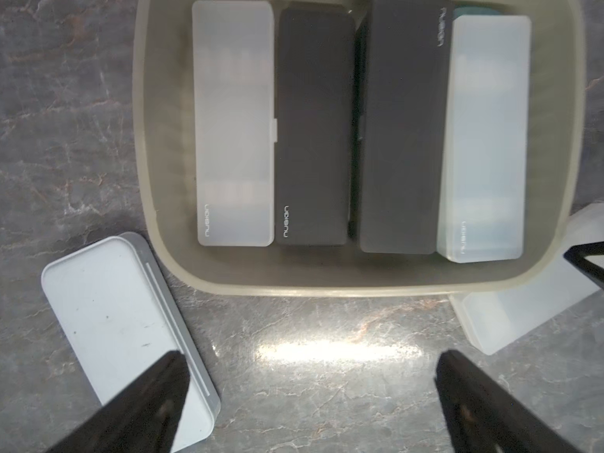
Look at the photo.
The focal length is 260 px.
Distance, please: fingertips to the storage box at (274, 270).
0.139 m.
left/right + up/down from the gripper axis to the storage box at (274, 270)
Left by 0.028 m; down by 0.056 m.
